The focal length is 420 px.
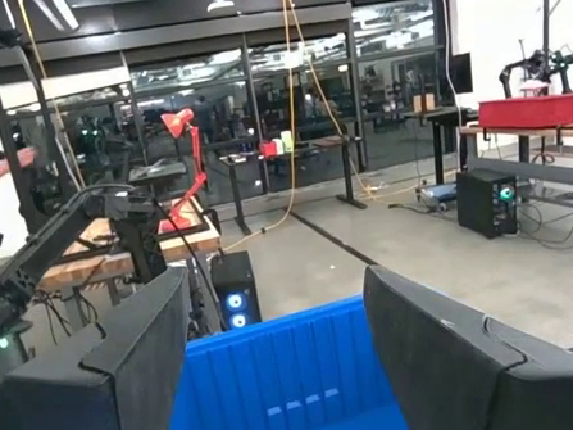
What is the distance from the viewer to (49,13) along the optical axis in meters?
3.23

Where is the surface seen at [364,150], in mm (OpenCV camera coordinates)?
(1019, -850, 5644)

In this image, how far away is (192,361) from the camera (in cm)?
60.0

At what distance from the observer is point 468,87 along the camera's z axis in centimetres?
418.3

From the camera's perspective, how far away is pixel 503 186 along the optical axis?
352.4 centimetres

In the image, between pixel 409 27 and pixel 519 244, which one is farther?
pixel 409 27

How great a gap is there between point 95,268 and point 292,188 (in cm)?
389.3

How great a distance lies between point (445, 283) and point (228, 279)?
159.8 cm

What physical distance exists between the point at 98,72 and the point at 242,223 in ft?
8.52

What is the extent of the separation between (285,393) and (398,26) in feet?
18.28

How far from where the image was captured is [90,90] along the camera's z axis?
16.063 ft

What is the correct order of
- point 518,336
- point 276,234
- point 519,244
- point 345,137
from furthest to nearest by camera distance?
point 345,137
point 276,234
point 519,244
point 518,336

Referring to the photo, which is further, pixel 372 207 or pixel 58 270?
pixel 372 207

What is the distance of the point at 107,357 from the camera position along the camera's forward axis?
58 millimetres

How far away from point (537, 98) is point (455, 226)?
1258 millimetres

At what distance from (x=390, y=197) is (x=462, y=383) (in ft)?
17.27

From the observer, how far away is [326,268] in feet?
11.44

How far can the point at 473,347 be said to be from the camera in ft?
0.23

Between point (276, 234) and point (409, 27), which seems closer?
point (276, 234)

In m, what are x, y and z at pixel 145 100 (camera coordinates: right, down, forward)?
(-1.743, -1.409, 4.995)

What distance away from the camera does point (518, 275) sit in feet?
9.70

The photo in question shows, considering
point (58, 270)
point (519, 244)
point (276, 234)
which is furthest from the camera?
point (276, 234)

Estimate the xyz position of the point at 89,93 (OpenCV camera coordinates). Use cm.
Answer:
(-242.5, -149.7, 489.2)
